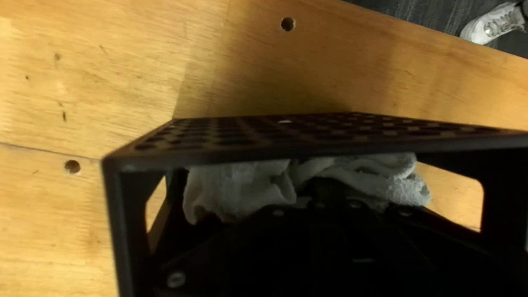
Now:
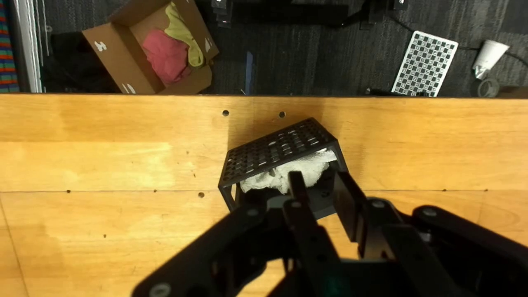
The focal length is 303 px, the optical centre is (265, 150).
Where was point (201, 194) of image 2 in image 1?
[73, 166]
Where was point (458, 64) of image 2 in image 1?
hidden
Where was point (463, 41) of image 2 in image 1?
hidden
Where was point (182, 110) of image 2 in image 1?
out of view
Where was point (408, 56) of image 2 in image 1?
hidden
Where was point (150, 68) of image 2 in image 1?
hidden
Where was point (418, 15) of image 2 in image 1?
hidden
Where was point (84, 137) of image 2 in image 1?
out of view
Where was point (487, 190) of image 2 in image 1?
out of view
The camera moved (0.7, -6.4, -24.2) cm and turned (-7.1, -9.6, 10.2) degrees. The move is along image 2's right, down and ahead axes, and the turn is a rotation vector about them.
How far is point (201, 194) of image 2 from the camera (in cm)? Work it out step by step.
Same point in image 1: (73, 166)
Lens distortion: small
Without the rotation = (73, 166) rotated by (7.1, 9.6, -10.2) degrees = (140, 155)
Disparity in x = 140 - 201 = -61 px
Pixels from centre = 140 - 265 = -125 px
Depth = (focal length * move right - pixels from centre * move ahead) / disparity = (303 * 0.7 - (-125) * (-24.2)) / (-61) = (212.1 - 3025) / (-61) = -2812.9 / (-61) = 46.1 cm
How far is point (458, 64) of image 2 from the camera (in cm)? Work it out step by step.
Same point in image 1: hidden, so can't triangulate
Estimated depth ≈ 128.1 cm
